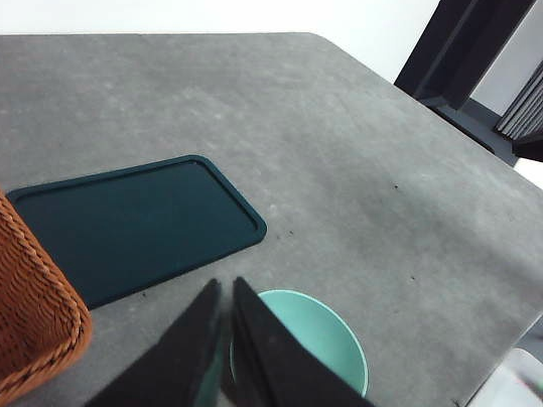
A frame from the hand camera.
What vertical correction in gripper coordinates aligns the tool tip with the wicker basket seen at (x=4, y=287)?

Down: 5.6in.

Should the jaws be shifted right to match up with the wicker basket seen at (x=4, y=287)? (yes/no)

No.

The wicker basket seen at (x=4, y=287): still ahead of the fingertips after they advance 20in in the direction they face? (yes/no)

No.

